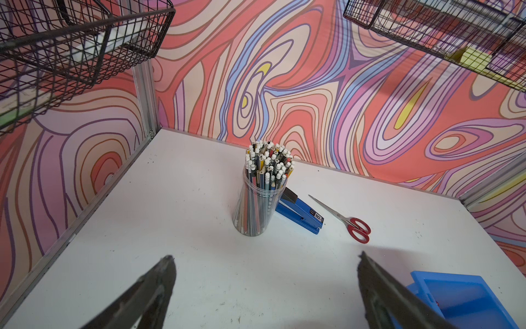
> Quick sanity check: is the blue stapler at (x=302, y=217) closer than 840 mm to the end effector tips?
Yes
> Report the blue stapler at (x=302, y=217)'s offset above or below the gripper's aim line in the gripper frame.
Down: 232 mm
